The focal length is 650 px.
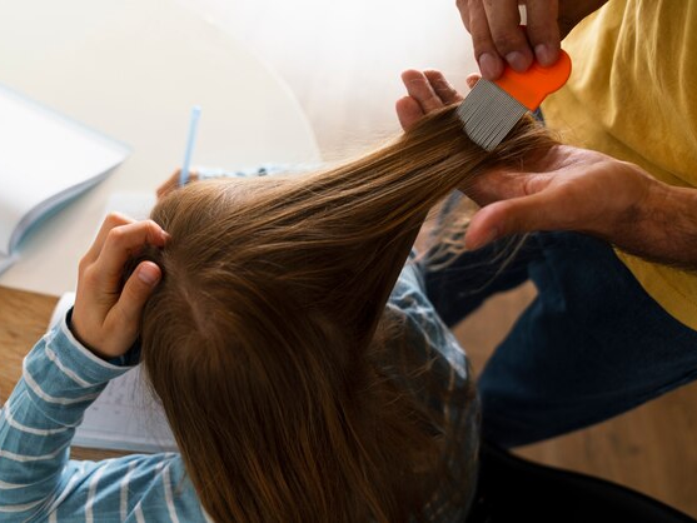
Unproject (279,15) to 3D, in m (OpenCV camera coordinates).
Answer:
(-0.20, -0.72, 1.92)

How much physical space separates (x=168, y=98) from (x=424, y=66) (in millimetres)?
1041

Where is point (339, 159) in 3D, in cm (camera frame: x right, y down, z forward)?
(-1, -11, 68)

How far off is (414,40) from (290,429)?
1546 millimetres

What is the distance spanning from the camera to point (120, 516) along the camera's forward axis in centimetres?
63

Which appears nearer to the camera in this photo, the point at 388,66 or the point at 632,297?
the point at 632,297

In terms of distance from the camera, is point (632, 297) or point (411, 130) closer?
point (411, 130)

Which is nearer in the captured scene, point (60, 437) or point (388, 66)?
point (60, 437)

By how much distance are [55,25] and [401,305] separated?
68cm

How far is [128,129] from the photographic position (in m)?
0.90

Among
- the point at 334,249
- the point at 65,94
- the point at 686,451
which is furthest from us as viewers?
the point at 686,451

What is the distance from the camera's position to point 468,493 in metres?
0.75

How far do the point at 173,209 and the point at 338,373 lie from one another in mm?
218

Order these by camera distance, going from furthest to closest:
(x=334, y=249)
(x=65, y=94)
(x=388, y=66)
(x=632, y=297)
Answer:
(x=388, y=66) → (x=65, y=94) → (x=632, y=297) → (x=334, y=249)

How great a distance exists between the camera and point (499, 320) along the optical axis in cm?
158

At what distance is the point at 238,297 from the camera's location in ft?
1.72

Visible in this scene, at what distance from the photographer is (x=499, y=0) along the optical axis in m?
0.64

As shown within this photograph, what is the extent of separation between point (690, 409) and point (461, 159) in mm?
1206

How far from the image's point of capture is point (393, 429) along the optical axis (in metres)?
0.64

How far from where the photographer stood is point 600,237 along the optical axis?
24.6 inches

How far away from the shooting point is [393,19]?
75.3 inches

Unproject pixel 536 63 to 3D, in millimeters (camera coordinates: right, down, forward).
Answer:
(179, -189, 626)

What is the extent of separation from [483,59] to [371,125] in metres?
1.12
